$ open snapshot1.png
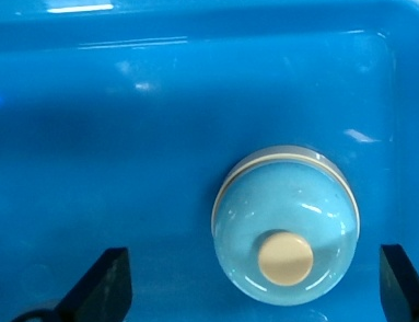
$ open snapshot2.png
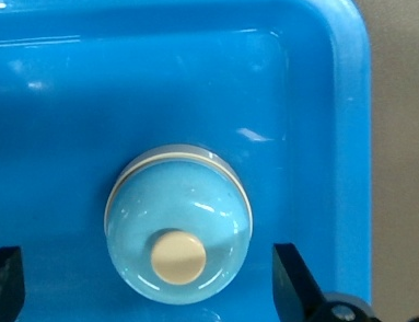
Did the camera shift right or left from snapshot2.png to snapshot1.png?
left

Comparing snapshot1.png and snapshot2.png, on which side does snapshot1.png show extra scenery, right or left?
left

